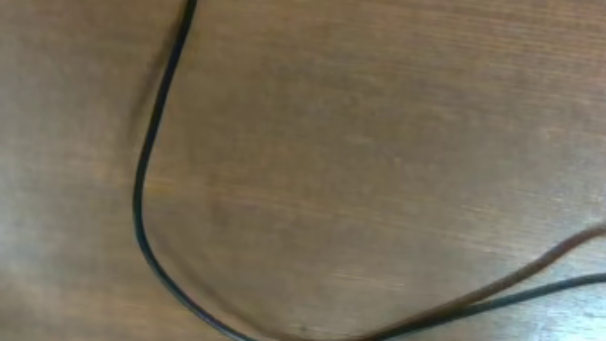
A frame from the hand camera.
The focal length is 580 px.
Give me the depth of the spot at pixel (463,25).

about 0.280 m

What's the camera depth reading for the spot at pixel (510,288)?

about 0.293 m

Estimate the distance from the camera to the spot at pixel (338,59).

about 0.284 m

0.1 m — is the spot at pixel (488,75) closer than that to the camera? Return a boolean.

false

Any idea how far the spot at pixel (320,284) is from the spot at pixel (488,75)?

about 0.129 m

